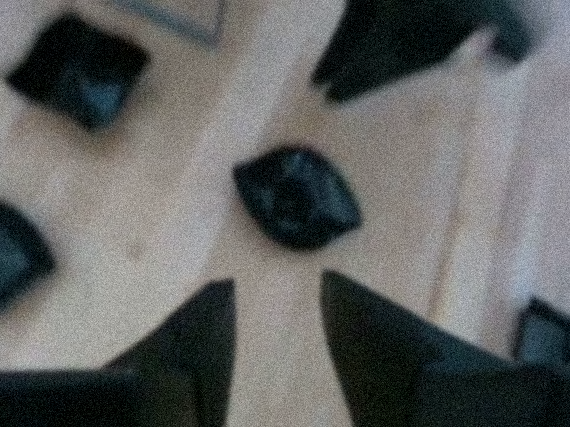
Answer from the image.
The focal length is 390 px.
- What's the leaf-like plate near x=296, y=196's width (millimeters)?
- 81 millimeters
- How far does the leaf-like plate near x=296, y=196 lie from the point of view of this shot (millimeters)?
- 302 millimeters
